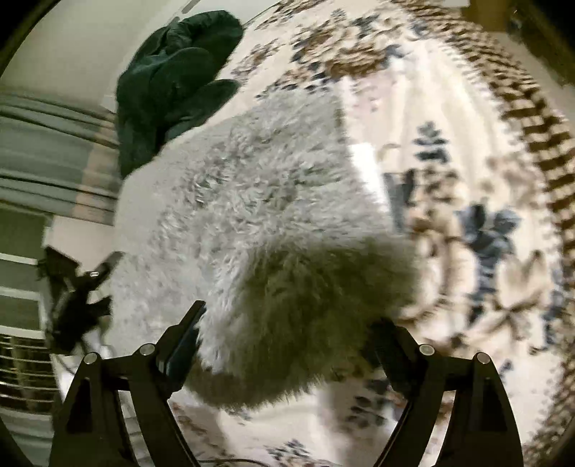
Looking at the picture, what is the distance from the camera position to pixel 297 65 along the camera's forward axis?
1.280 ft

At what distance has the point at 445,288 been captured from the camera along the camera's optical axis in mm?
183

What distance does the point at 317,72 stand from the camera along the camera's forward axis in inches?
13.80

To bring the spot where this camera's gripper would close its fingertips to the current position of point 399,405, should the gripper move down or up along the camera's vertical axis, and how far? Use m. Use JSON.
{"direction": "down", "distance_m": 0.157}

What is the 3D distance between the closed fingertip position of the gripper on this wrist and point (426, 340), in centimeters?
17.0

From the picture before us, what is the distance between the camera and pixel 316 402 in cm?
25.1

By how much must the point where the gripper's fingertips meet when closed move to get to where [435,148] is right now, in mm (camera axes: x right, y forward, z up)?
(177, 75, 151)

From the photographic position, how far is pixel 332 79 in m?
0.32

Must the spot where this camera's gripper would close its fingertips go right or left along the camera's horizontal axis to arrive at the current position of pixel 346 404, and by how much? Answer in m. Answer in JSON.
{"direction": "right", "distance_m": 0.078}

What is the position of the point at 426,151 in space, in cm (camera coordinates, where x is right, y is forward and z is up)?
(16.8, 21.2, 11.2)

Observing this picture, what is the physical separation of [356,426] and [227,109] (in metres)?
0.72

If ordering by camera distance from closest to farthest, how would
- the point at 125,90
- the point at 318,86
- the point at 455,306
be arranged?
the point at 455,306 < the point at 318,86 < the point at 125,90

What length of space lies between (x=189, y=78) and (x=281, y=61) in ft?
1.10

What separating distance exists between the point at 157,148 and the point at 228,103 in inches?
16.69

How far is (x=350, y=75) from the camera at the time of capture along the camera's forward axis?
301mm

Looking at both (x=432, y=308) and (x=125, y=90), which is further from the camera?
(x=125, y=90)

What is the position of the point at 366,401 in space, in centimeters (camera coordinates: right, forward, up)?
(10.0, 21.2, -19.6)

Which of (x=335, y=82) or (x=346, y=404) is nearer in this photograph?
(x=346, y=404)

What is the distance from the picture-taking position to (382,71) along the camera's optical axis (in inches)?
10.33

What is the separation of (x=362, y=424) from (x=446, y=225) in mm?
267

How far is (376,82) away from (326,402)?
487 millimetres

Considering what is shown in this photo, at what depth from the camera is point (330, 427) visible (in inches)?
9.10

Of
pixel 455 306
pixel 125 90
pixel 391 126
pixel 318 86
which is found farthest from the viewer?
pixel 125 90

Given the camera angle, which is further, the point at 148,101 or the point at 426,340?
the point at 148,101

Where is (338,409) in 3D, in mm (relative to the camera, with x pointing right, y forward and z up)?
(70, 231, -223)

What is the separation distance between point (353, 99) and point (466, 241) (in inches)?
10.59

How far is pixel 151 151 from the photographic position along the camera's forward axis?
2.389 feet
